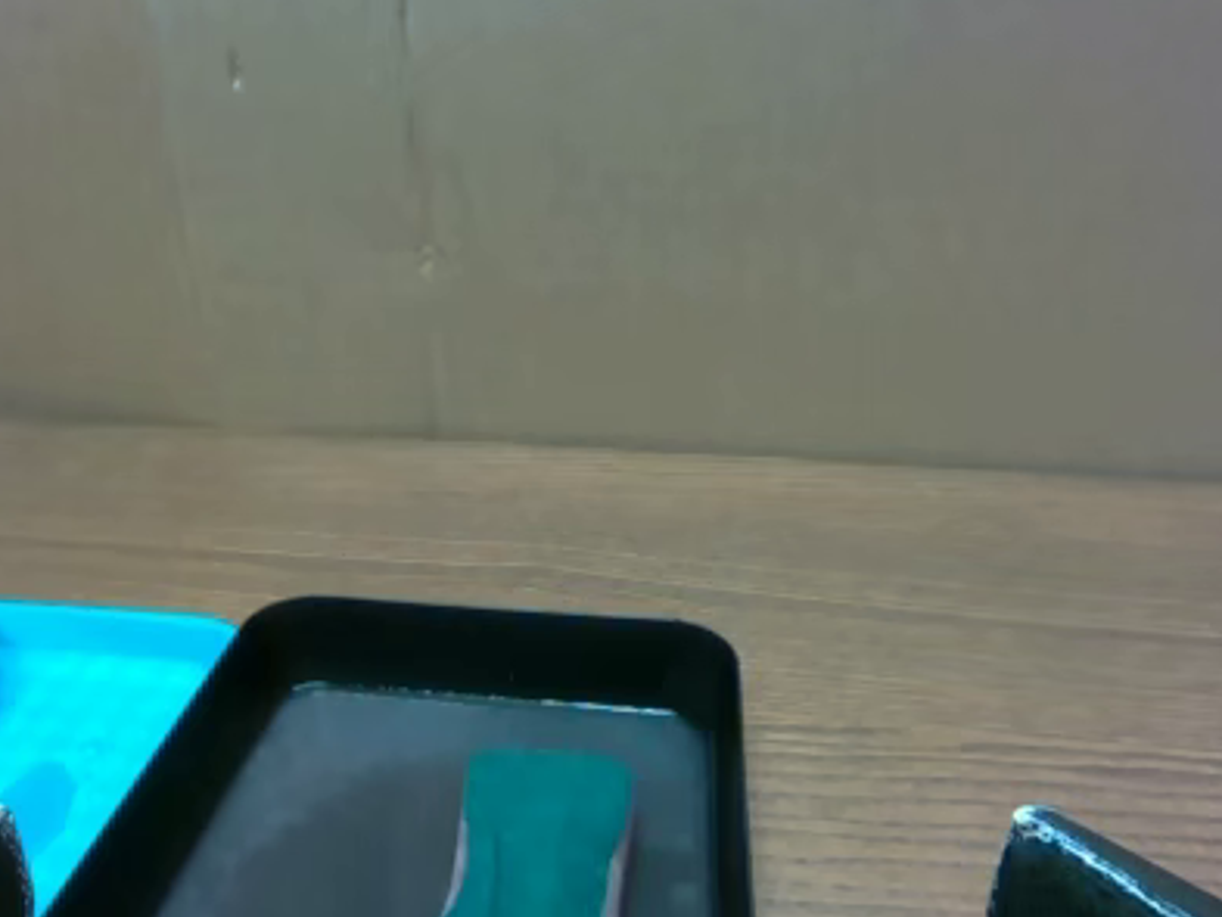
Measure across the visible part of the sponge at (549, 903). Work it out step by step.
Physical span: about 4.7 cm
Opposite edges: (449, 899), (617, 906)
Span in the image = sqrt((617 - 449)^2 + (906 - 899)^2) = 168 px
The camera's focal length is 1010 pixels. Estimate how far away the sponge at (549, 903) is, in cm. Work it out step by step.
Depth = focal length * physical span / span in the image = 1010 * 4.7 / 168 = 28.3 cm
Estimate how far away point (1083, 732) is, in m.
0.380
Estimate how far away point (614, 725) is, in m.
0.387
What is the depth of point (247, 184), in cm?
59.9
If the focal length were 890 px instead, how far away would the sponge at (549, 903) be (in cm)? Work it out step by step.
Depth = focal length * physical span / span in the image = 890 * 4.7 / 168 = 24.9 cm
